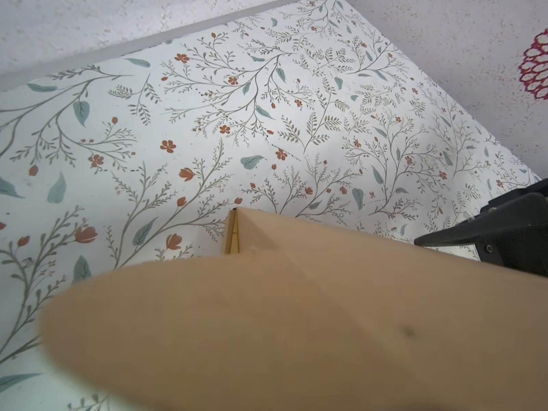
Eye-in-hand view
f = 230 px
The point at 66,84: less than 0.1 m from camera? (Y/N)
N.
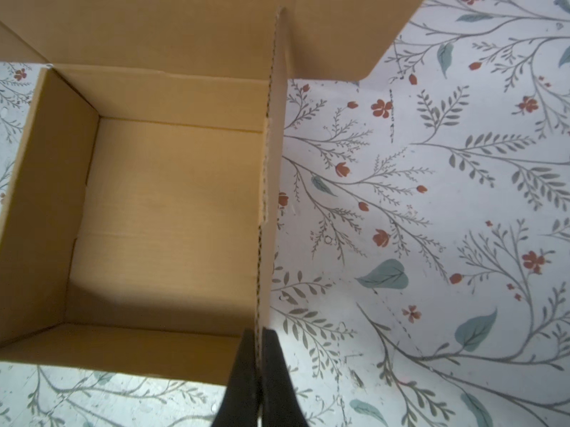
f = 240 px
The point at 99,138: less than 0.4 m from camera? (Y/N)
Y.
